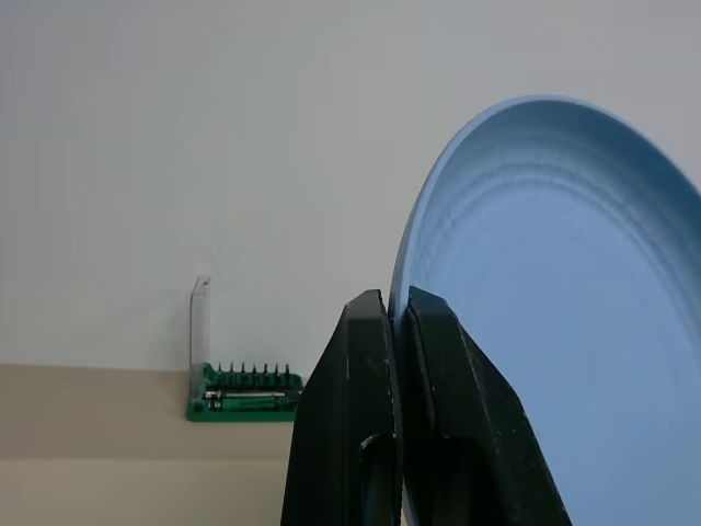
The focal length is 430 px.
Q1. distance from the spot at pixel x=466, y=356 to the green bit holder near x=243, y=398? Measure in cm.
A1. approx. 55.4 centimeters

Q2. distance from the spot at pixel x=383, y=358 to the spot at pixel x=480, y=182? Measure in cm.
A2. approx. 8.9 centimeters

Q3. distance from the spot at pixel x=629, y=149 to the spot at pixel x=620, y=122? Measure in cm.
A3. approx. 1.4 centimeters

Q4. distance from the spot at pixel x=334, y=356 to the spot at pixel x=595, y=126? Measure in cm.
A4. approx. 15.0 centimeters

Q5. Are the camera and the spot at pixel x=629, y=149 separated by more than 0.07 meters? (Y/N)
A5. Y

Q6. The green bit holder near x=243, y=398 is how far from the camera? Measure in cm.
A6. approx. 57.4 centimeters

